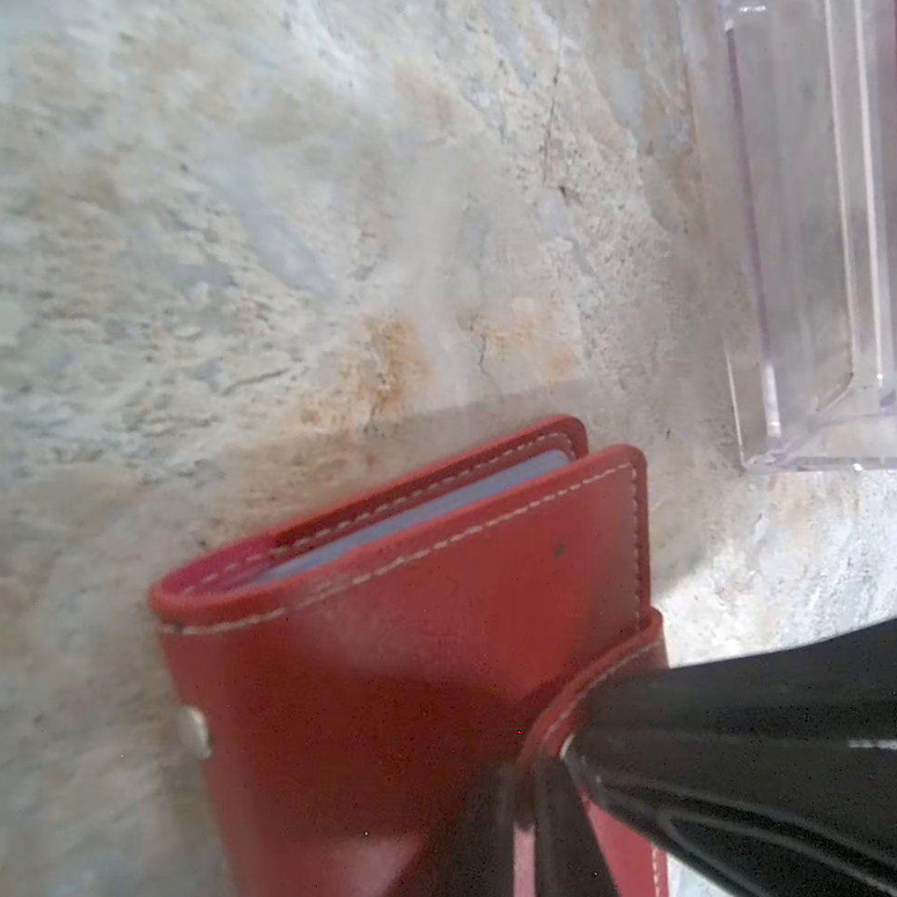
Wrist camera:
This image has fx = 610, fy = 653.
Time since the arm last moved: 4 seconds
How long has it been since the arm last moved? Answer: It has been 4 seconds since the arm last moved.
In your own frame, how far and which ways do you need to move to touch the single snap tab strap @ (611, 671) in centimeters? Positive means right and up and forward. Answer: (+1.6, +0.5, +1.7)
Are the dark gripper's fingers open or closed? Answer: Almost fully closed
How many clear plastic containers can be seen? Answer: There is one clear plastic container.
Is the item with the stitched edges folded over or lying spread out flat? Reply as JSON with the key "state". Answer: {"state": "folded over"}
